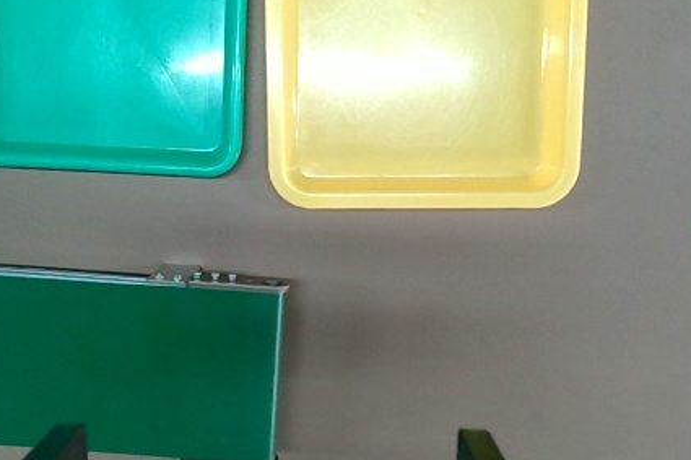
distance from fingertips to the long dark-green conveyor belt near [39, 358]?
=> 42.6 cm
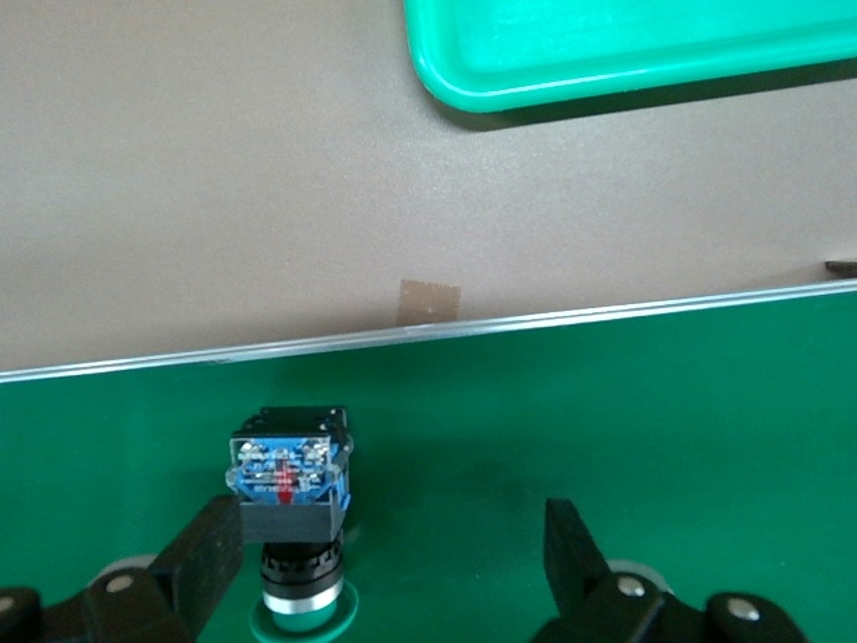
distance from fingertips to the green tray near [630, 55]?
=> 21.3 cm
